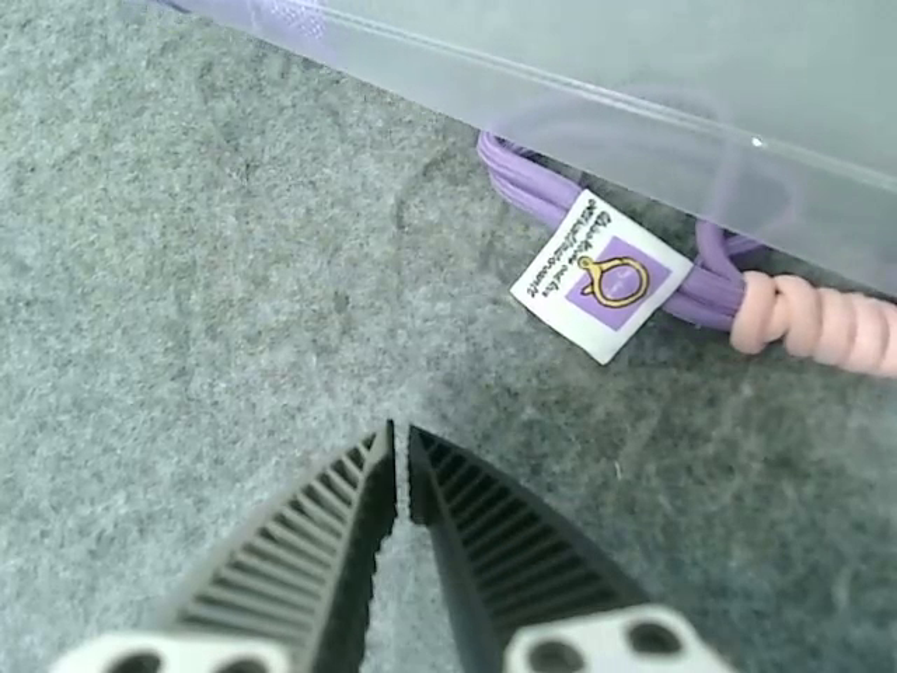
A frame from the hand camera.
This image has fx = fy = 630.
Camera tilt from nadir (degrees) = 18
